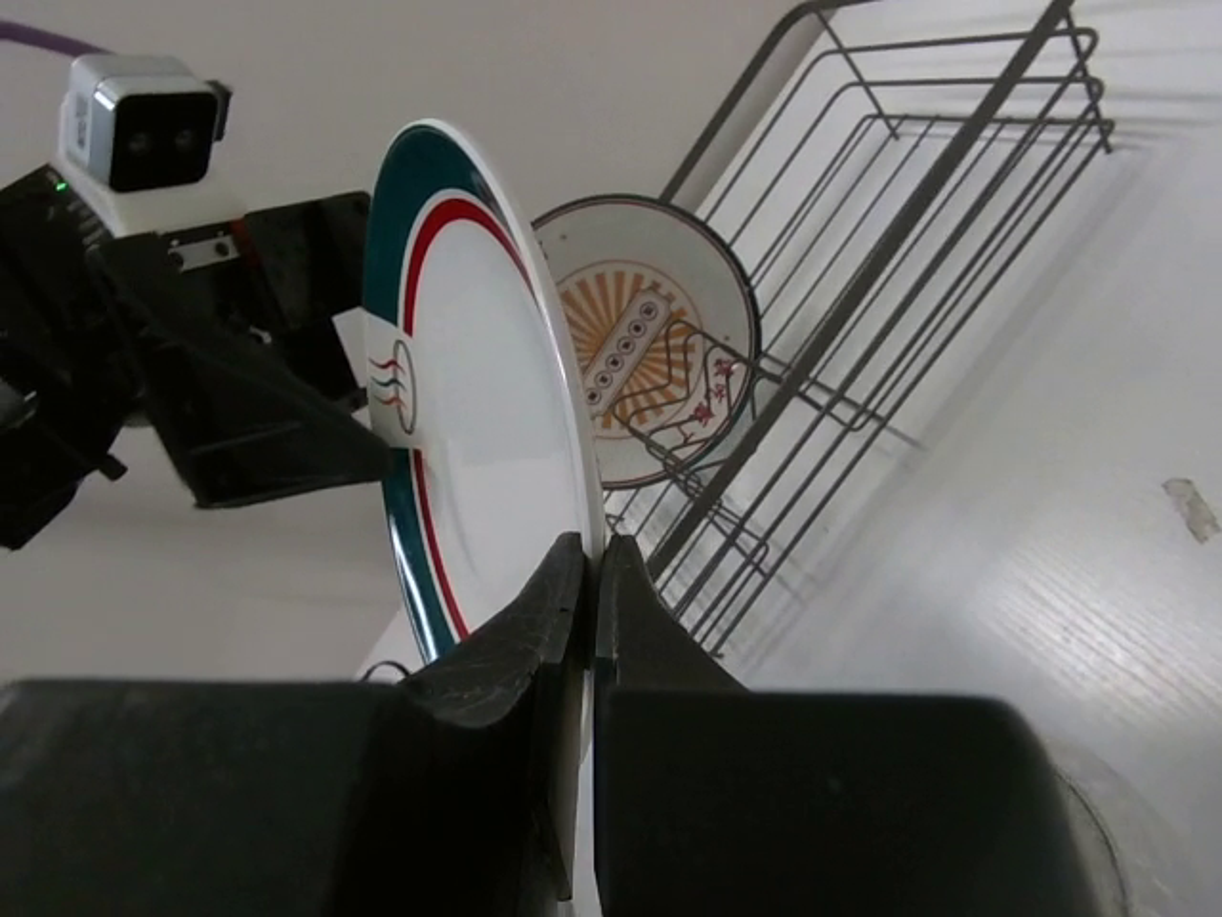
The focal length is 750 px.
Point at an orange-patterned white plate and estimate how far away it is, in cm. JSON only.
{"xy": [655, 295], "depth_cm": 50.0}
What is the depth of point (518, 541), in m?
0.208
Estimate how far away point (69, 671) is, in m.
0.748
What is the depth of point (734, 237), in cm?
62.8
